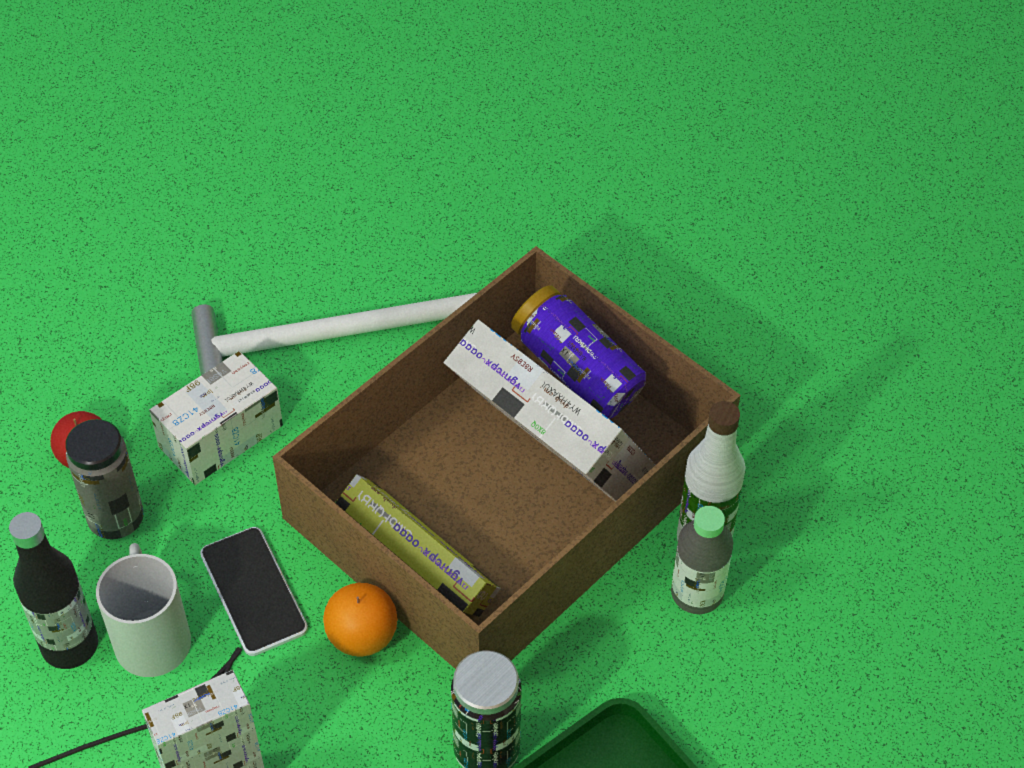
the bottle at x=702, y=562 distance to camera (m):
1.93
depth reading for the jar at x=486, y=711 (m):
1.79
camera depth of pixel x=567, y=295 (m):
2.16
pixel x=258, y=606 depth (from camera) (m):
2.00
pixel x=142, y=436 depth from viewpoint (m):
2.14
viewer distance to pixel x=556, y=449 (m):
1.96
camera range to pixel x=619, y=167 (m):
2.39
